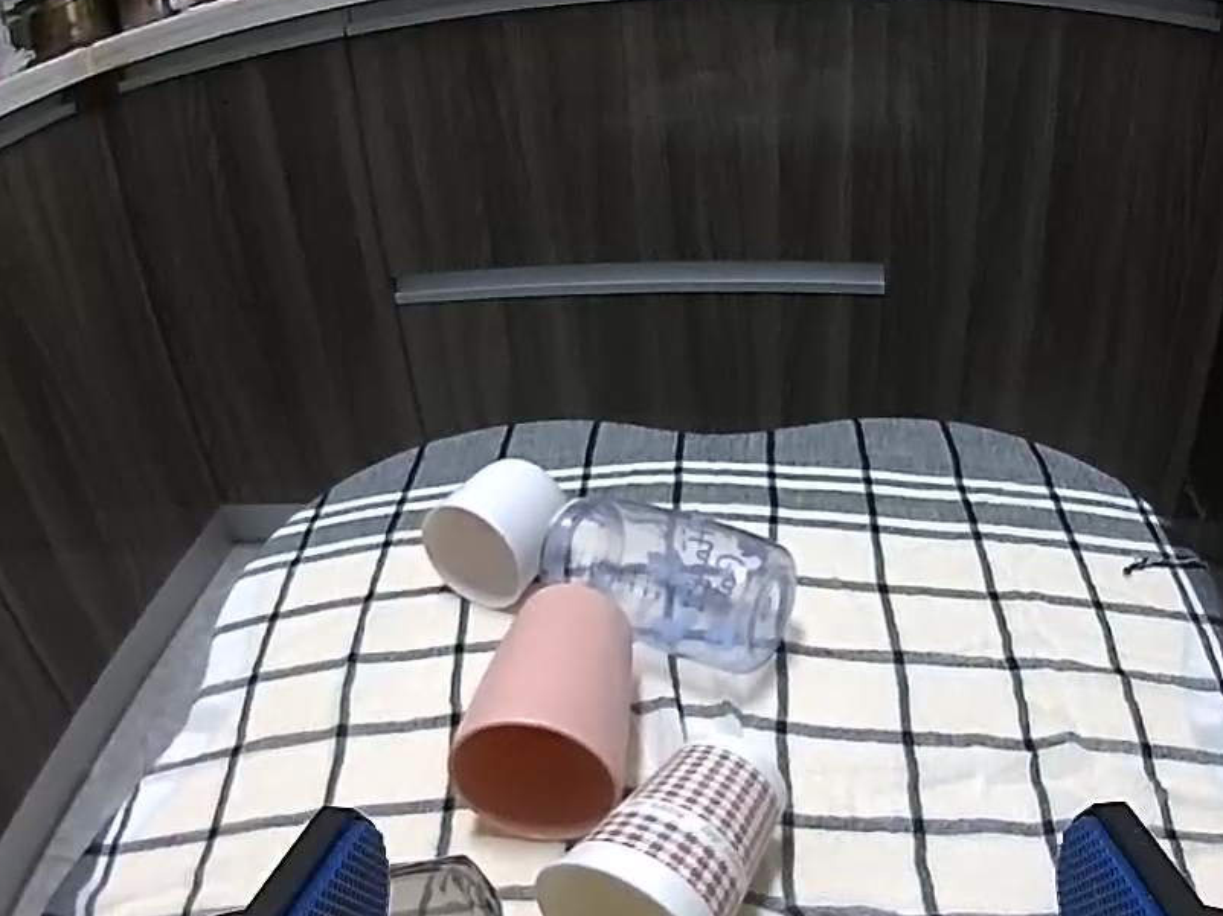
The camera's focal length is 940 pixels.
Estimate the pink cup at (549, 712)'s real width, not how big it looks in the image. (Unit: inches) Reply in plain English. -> That'd be about 2.9 inches.
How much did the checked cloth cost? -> The photo can't show that.
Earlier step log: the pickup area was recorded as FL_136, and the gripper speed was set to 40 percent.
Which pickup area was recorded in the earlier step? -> The recorded pickup area was FL_136.
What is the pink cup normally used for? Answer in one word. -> Drinking
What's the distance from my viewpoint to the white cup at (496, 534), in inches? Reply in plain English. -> I'd say 19.4 inches.
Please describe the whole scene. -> Several cups and a clear container lie on their sides on a cream cloth with dark checked lines. Behind them are dark wood-grain cabinets with a pale metal handle strip. Two blue and black gripper fingers show at the bottom of the view.
